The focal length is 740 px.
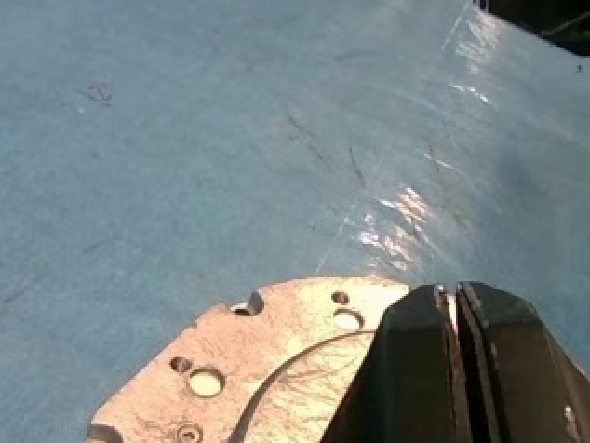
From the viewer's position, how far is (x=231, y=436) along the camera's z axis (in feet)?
0.341

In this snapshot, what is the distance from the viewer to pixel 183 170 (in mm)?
209

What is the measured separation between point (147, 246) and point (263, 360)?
7.8cm

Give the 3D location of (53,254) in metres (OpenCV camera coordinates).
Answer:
(-0.055, 0.008, 0.175)

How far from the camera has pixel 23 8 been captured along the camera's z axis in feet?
0.806

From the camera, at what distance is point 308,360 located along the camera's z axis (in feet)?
0.370

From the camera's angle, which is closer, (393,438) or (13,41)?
(393,438)

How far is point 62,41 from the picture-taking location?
237 mm

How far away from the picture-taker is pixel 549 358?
0.074 meters

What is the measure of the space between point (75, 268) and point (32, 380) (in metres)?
0.031

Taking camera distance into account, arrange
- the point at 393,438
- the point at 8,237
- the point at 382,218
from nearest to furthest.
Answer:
the point at 393,438 < the point at 8,237 < the point at 382,218

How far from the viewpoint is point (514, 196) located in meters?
0.248

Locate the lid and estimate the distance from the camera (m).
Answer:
(187, 438), 0.105 m

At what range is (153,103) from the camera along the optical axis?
0.746 ft

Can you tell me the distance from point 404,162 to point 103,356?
12.3 cm

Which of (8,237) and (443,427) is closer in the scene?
(443,427)

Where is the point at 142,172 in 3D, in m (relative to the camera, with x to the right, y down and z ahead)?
(-0.041, -0.013, 0.204)

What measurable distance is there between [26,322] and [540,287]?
142mm
